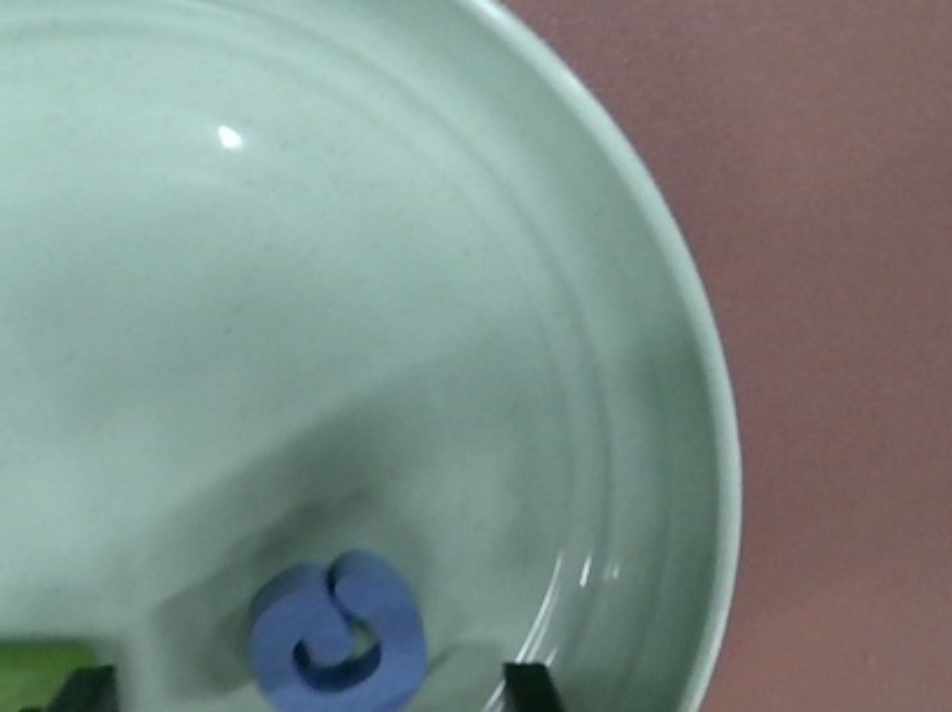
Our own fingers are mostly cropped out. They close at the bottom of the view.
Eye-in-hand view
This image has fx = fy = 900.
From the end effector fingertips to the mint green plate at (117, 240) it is 8.8 cm.
